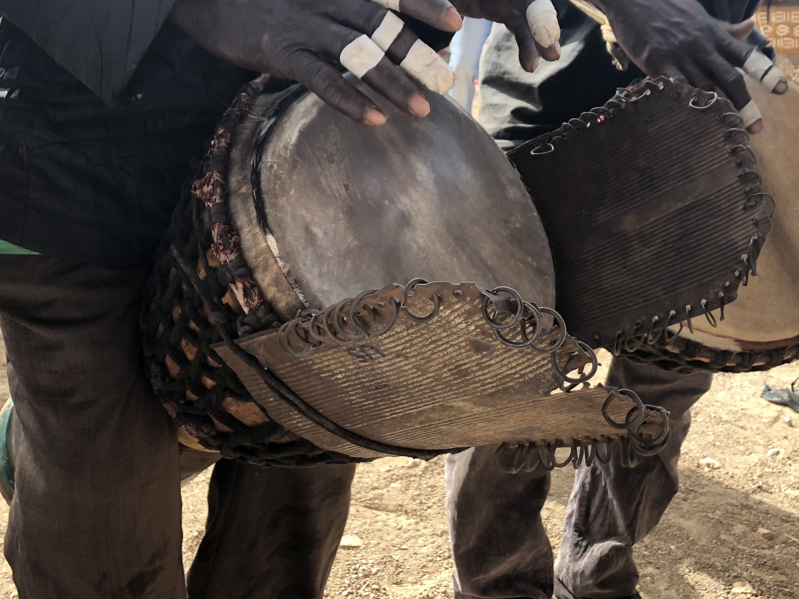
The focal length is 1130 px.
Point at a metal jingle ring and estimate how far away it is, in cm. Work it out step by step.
Pixel: (523, 333)
Endpoints: (499, 341), (542, 327)
Size in pixels = √((542 − 499)² + (341 − 327)²) = 45 px
Real size ≈ 3.6 cm
Distance from the camera = focal length × real size / size in pixels = 1130 × 3.6 / 45 = 90.4 cm
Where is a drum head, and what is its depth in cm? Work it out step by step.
Pixel: (395, 203)
Endpoints: (256, 174), (543, 234)
Size in pixels = √((543 − 256)² + (234 − 174)²) = 293 px
Real size ≈ 29.7 cm
Distance from the camera = focal length × real size / size in pixels = 1130 × 29.7 / 293 = 114.5 cm
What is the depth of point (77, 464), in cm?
114.9
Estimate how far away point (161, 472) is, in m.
1.21
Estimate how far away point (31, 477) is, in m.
1.18
